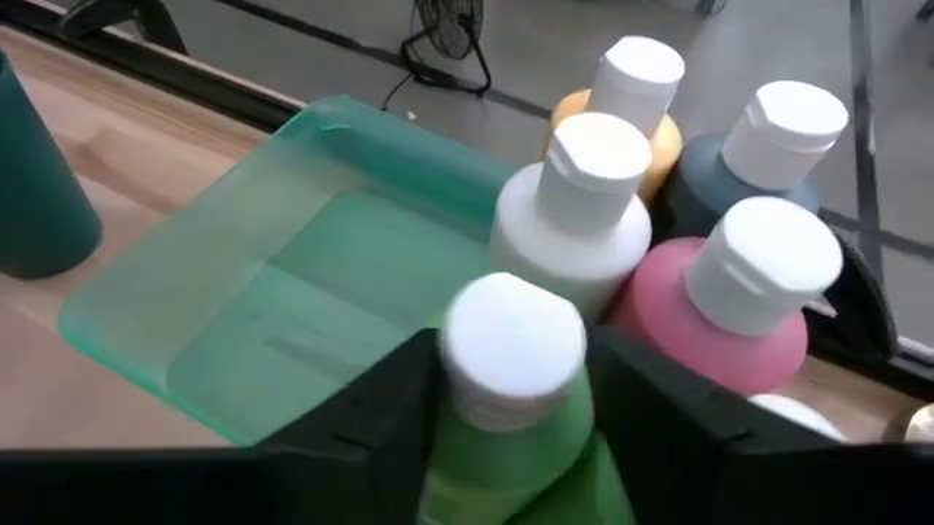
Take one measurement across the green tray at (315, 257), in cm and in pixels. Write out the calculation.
True span ≈ 20.9 cm
Opposite edges: (147, 390), (459, 144)
Span in pixels = √((459 − 147)² + (390 − 144)²) = 397 px
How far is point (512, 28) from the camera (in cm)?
219.1
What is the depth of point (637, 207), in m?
0.15
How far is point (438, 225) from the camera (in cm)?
31.7
